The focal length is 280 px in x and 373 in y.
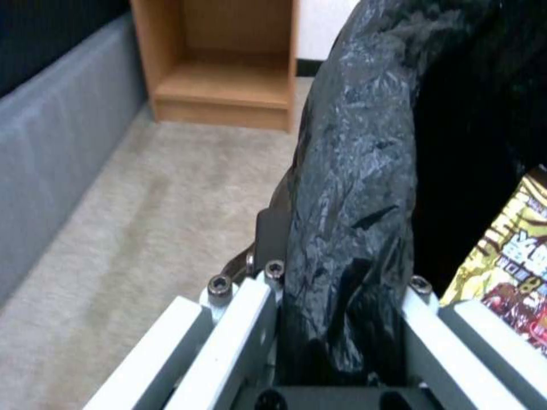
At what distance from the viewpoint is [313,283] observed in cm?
8.7

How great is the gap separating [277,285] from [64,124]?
605 mm

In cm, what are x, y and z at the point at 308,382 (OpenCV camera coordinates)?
(1.2, 4.2, 8.6)

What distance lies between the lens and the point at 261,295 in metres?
0.092

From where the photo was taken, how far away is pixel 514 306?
0.641ft

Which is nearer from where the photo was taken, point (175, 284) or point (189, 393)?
point (189, 393)

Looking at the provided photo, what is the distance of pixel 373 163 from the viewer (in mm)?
95

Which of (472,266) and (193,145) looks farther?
(193,145)

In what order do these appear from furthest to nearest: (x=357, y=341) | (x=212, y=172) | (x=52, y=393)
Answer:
(x=212, y=172)
(x=52, y=393)
(x=357, y=341)

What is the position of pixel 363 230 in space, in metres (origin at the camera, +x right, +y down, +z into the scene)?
(0.029, 0.006, 0.089)

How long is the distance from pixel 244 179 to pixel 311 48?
1.750 ft

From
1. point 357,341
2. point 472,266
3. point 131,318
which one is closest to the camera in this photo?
point 357,341

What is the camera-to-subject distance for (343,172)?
9.5 cm

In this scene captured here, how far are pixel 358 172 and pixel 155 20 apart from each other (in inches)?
32.05

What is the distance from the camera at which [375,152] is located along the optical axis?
9.7 centimetres

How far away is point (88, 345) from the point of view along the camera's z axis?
412mm

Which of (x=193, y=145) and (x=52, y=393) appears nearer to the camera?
(x=52, y=393)

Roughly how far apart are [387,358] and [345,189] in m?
0.041

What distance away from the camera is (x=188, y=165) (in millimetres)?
685

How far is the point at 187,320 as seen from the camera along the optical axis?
8.5 cm

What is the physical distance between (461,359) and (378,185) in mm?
43

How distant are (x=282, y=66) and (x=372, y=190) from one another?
0.877m

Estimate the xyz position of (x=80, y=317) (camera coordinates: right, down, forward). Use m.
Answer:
(-0.302, 0.135, 0.438)
